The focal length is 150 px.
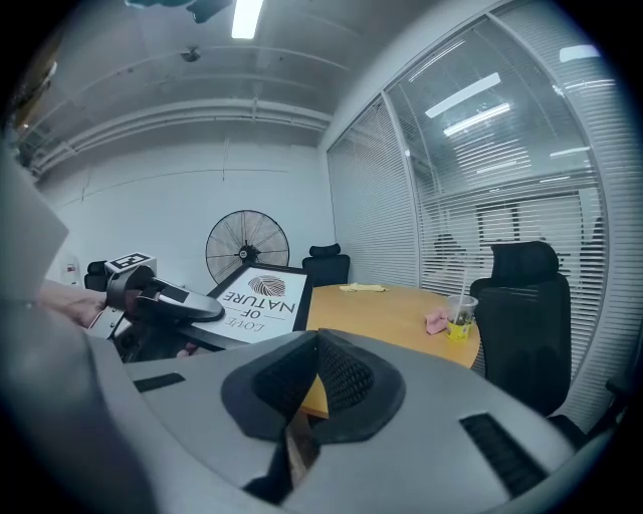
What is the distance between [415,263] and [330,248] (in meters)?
0.933

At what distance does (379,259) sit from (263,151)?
2.041 metres

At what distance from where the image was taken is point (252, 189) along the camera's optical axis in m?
1.748

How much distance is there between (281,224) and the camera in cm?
186.2

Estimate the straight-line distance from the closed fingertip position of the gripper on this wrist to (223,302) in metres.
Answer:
0.155

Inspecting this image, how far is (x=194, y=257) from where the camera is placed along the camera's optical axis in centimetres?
148.7

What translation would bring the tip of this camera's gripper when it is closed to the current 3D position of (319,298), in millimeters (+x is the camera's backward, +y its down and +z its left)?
(-773, 216, -4)

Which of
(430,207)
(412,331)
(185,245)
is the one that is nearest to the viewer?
(412,331)

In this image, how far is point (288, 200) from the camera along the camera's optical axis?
1.901 metres

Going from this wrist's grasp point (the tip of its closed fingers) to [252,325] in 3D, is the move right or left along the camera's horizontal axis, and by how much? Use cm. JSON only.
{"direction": "left", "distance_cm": 7.7}

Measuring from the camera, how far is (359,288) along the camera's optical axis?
97.6cm

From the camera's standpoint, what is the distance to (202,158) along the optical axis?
149.4cm

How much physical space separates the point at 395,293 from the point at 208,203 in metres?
2.121

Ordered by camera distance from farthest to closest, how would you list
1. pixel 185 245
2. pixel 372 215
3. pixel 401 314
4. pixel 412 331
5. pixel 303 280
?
pixel 185 245
pixel 372 215
pixel 401 314
pixel 412 331
pixel 303 280

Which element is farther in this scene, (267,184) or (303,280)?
(267,184)

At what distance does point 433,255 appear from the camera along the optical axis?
83.9 centimetres

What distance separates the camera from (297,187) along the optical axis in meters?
1.951

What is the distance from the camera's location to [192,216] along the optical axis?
147.9 centimetres

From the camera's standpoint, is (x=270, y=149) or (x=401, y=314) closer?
(x=401, y=314)

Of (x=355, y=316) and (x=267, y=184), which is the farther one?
(x=267, y=184)

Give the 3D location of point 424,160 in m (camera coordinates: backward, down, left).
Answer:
(-0.799, -0.624, -0.693)

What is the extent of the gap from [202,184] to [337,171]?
1.705 meters

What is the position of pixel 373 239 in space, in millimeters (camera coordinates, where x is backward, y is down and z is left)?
(-1314, -127, -473)

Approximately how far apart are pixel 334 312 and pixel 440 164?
1.069 meters

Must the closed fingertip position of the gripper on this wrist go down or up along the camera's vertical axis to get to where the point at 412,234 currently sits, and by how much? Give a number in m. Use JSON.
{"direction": "up", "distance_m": 0.185}

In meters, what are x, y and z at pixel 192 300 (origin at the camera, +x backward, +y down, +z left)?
(-0.145, 0.056, 0.153)

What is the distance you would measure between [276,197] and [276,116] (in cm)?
106.4
